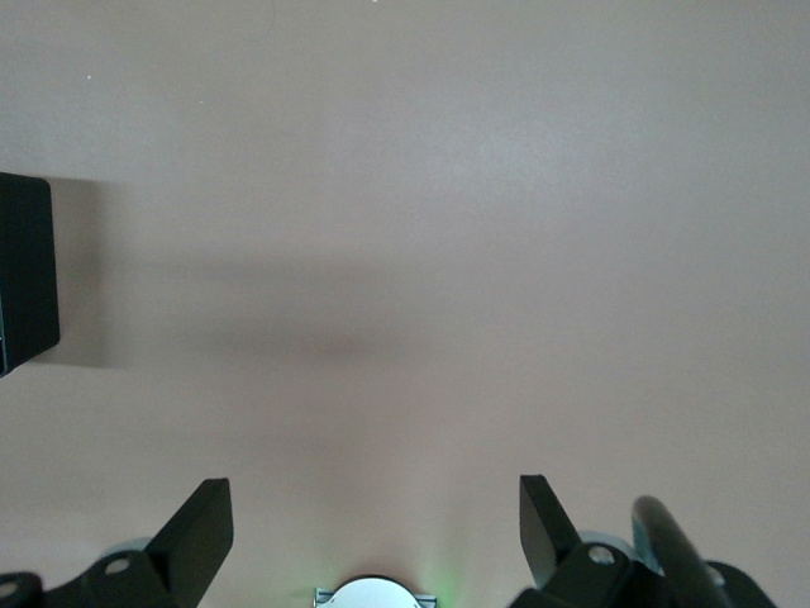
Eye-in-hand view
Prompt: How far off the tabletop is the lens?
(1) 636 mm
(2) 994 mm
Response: (1)

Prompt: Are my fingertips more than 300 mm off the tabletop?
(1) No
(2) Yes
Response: (2)

